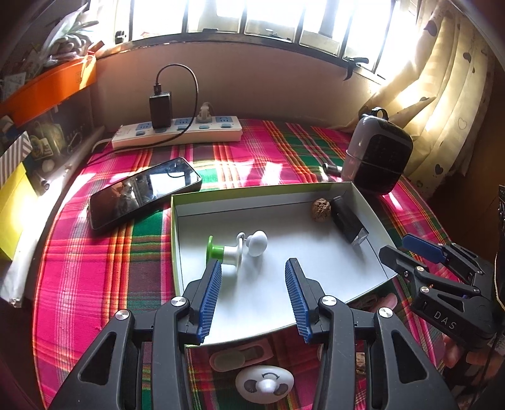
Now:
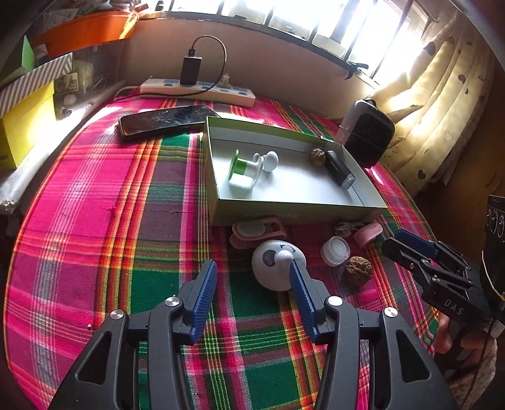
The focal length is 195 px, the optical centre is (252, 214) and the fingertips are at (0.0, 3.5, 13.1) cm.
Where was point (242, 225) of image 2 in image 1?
[219, 359]
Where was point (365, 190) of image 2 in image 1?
[381, 240]
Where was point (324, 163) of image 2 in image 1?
[330, 215]
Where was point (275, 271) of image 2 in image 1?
[257, 395]
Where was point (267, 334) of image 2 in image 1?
out of view
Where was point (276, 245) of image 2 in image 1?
[257, 375]
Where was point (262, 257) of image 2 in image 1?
[243, 385]
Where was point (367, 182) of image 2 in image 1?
[383, 227]
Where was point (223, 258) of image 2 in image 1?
[208, 378]
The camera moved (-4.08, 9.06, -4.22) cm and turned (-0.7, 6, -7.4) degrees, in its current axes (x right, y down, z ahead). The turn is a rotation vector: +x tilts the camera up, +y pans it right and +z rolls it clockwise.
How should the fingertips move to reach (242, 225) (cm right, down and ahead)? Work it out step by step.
In image 1: (219, 359)
Lens distortion: too large to triangulate
Depth: about 15.1 cm
Right of the camera = (x - centre x) * depth / focal length = (242 - 252) * 15.1 / 195 = -0.8 cm
Down from the camera = (y - centre y) * depth / focal length = (225 - 214) * 15.1 / 195 = 0.9 cm
From the fingertips = (right, down, depth) - fingertips = (-0.8, 0.9, 15.1) - (0.0, 3.5, 13.1) = (-0.8, -2.6, 2.0) cm
Would the fingertips close on that exact spot? no
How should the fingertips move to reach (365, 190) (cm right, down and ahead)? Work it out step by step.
In image 1: (381, 240)
Lens distortion: too large to triangulate
Depth: about 26.6 cm
Right of the camera: about 17.8 cm
Down from the camera: about -3.8 cm
From the fingertips = (right, down, depth) - fingertips = (17.8, -3.8, 26.6) - (0.0, 3.5, 13.1) = (17.8, -7.3, 13.5) cm
Would the fingertips close on that exact spot? no
